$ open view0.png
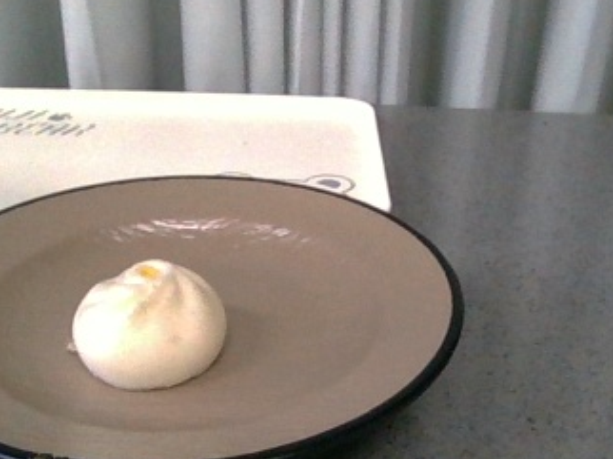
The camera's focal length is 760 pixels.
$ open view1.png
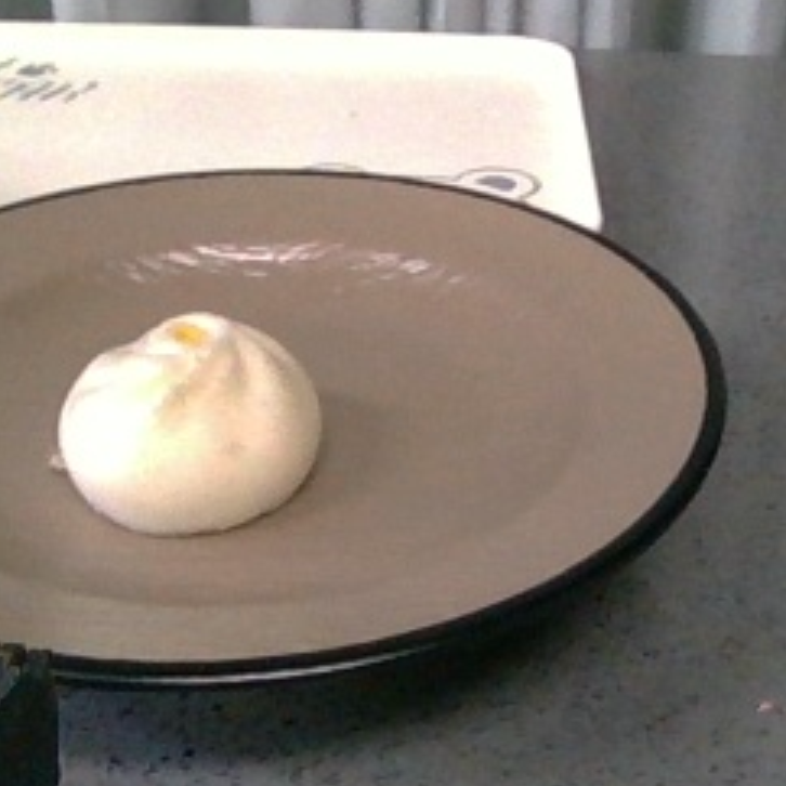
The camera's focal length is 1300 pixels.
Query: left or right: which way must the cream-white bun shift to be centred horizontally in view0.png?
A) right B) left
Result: A
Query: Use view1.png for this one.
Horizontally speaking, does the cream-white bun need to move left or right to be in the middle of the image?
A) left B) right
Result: B
